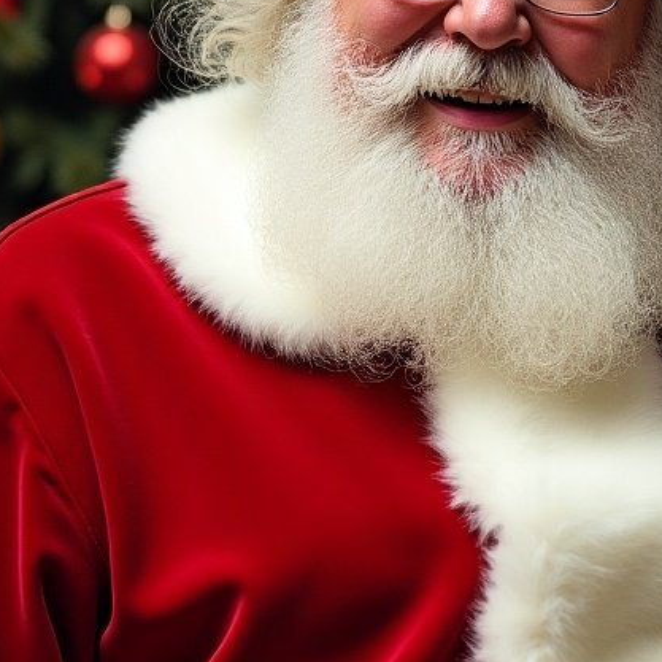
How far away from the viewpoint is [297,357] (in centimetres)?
168

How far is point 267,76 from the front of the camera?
76.2 inches

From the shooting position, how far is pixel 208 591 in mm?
1555

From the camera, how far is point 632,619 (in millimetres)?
1567

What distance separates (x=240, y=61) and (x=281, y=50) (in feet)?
0.22

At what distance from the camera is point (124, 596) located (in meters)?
1.57

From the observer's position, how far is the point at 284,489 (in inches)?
62.8

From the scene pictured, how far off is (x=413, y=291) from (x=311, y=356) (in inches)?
4.0

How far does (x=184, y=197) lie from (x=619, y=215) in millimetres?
383

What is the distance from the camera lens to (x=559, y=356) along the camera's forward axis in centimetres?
169

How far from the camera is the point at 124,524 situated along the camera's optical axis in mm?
1576

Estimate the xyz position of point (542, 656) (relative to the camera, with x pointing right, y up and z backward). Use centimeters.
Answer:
(16, -25, -153)

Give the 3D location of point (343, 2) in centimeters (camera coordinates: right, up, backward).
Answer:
(1, 29, -181)

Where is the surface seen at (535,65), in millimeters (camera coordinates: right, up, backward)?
(177, 229, -1745)

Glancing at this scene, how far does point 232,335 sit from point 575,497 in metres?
0.32

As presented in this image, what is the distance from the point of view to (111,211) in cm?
179

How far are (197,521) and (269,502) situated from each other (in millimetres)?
57

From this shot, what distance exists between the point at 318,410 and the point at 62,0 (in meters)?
1.61
